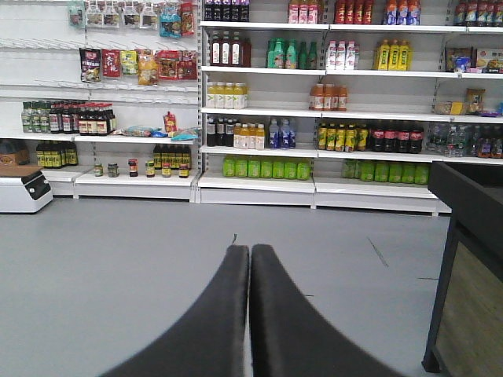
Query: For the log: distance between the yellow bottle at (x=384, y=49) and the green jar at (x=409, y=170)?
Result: roughly 0.925 m
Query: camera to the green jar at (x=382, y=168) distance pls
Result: roughly 2.998 m
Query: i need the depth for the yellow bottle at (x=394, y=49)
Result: roughly 2.681 m
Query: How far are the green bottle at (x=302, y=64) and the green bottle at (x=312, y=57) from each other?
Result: roughly 0.096 m
